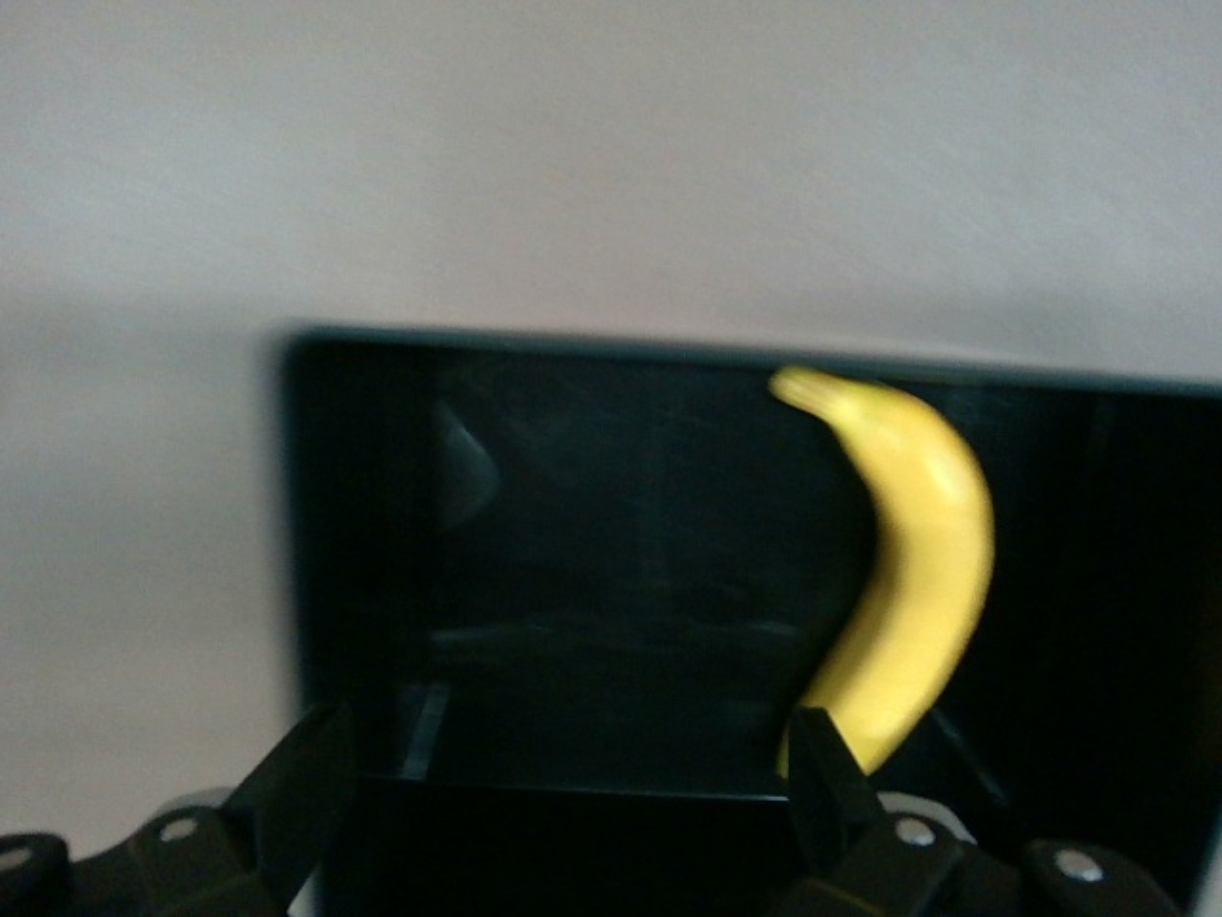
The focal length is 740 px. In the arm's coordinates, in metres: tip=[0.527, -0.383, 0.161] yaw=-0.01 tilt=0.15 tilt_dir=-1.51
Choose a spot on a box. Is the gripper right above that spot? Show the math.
Box: pixel (573, 514)
Where the gripper would land: (589, 519)
Gap right in the image ≈ -0.007 m
Gap up in the image ≈ 0.003 m
Image right, in the arm's axes = (cos(yaw), sin(yaw)) = (cos(-0.01), sin(-0.01)) = (1.000, -0.010)
Image up, in the arm's axes = (-sin(yaw), cos(yaw)) = (0.010, 1.000)
Move = gap right × image right + gap up × image up = -0.007 × (1.000, -0.010) + 0.003 × (0.010, 1.000) = (-0.007, 0.003) m
Goal = tip + move = (0.527, -0.383) + (-0.007, 0.003) = (0.520, -0.380) m
Length of the move = √((-0.007)² + 0.003²) = 0.008 m
Lined up (within 0.02 m)? 0.008 < 0.02, so yes
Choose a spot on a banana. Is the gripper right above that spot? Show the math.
Banana: pixel (919, 572)
Where the gripper would land: (589, 519)
Gap right in the image ≈ 0.131 m
Gap up in the image ≈ -0.013 m
Image right, in the arm's axes = (cos(yaw), sin(yaw)) = (cos(-0.01), sin(-0.01)) = (1.000, -0.010)
Image up, in the arm's axes = (-sin(yaw), cos(yaw)) = (0.010, 1.000)
Move = gap right × image right + gap up × image up = 0.131 × (1.000, -0.010) + (-0.013) × (0.010, 1.000) = (0.131, -0.014) m
Goal = tip + move = (0.527, -0.383) + (0.131, -0.014) = (0.658, -0.397) m
Length of the move = √(0.131² + (-0.014)²) = 0.132 m
Lined up (within 0.02 m)? 0.132 ≥ 0.02, so no
